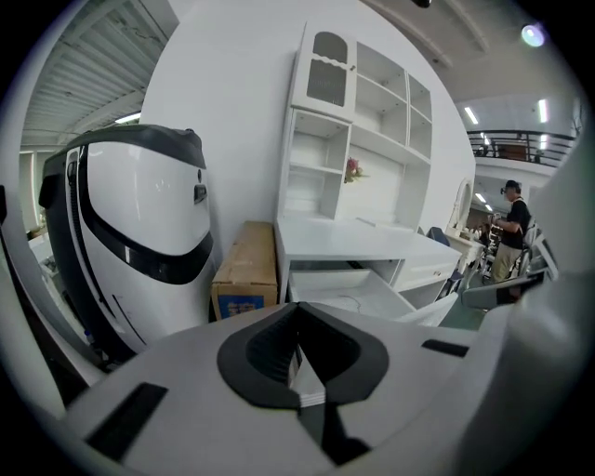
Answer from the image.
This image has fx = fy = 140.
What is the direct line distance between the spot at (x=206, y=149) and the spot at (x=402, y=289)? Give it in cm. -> roughly 118.4 centimeters
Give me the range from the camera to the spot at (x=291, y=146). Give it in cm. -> Looks like 53.8 centimeters.
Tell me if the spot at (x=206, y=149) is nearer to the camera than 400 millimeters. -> No.
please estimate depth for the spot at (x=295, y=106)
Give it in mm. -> The depth is 469 millimeters.
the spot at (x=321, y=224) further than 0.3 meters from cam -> Yes.
